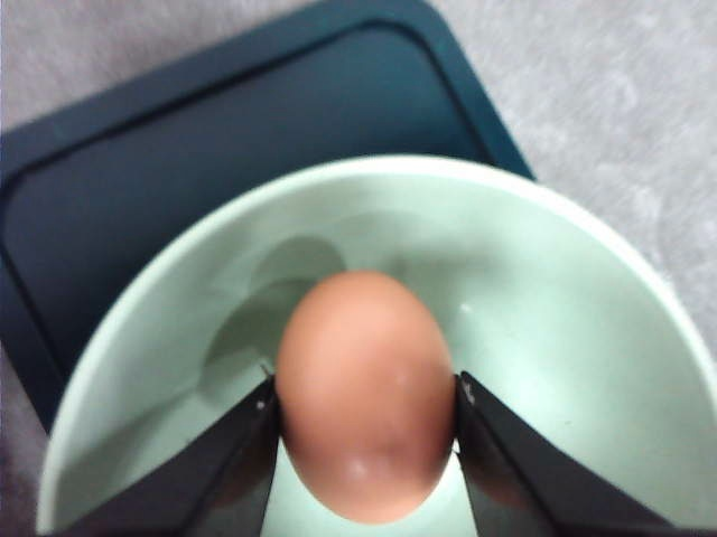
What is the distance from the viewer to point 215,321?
0.132m

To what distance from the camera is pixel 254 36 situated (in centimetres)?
16.3

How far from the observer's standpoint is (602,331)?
12.3 centimetres

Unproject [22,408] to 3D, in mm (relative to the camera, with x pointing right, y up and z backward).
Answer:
(-100, -40, -146)

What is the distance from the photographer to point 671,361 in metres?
0.112

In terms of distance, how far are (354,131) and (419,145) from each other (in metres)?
0.022

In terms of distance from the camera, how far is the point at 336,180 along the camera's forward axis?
0.344ft

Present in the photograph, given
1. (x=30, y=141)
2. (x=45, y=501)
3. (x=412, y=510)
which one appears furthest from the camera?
(x=30, y=141)

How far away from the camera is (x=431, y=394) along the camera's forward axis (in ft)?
0.363

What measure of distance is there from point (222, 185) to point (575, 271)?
106 mm

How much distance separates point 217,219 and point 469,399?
0.064m

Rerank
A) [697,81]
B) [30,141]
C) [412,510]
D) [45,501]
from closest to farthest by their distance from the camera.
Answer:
1. [45,501]
2. [412,510]
3. [30,141]
4. [697,81]

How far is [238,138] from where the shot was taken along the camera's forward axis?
162 mm

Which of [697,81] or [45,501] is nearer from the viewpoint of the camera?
[45,501]

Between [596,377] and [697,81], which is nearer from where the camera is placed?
[596,377]

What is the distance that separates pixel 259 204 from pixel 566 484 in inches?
2.89

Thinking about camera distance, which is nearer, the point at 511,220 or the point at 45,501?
the point at 45,501

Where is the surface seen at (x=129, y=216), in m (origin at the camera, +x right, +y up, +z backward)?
(-0.073, 0.015, -0.154)

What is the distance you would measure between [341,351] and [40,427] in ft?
0.327

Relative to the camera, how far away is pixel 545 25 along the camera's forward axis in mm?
185

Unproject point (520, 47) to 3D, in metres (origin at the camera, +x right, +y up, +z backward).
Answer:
(0.053, 0.079, -0.183)

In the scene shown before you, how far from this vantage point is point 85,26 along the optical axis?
0.537ft
